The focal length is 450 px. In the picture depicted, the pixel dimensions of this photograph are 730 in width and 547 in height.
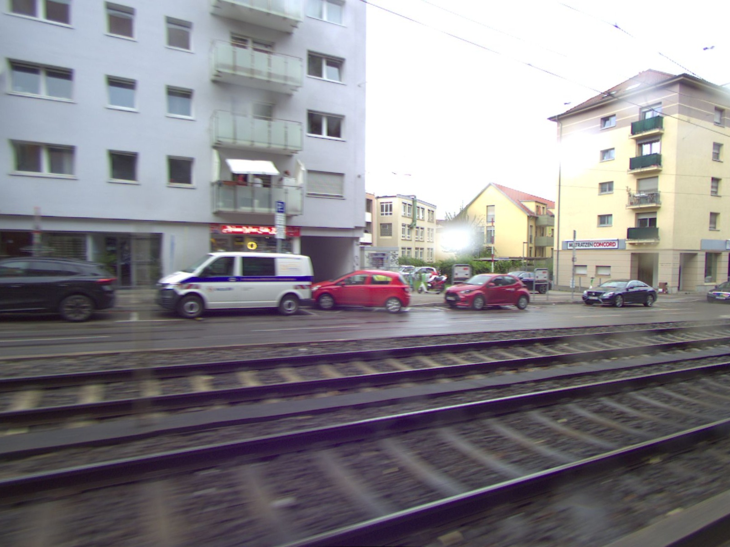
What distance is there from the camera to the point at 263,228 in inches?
812

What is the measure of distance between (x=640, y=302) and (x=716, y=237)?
20.7 metres

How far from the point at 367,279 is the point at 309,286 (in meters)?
2.59

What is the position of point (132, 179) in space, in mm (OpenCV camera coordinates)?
(-9480, -3700, 18510)

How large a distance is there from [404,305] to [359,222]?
752 cm

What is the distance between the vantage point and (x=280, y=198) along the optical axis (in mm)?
16893

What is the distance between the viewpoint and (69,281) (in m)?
11.8

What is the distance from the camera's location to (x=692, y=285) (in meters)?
36.4

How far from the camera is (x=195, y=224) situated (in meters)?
19.4

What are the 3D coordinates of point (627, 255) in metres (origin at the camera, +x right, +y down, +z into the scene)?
(22.01, -1.44, 37.41)

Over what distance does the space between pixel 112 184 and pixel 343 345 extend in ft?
45.5

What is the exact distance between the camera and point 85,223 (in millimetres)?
17555

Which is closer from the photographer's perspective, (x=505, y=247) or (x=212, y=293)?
(x=212, y=293)

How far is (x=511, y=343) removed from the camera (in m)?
9.63

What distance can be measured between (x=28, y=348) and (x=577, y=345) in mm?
10985

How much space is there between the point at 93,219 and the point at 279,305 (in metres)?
8.92

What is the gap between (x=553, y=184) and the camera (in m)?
43.8

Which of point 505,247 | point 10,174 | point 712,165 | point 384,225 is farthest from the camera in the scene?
point 384,225

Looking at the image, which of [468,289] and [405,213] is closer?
[468,289]

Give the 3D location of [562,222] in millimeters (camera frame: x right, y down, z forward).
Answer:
(18968, -4707, 42990)

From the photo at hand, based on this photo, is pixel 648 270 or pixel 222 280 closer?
pixel 222 280

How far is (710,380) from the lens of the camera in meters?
6.94

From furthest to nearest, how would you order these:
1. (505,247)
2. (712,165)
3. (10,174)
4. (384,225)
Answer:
1. (384,225)
2. (505,247)
3. (712,165)
4. (10,174)
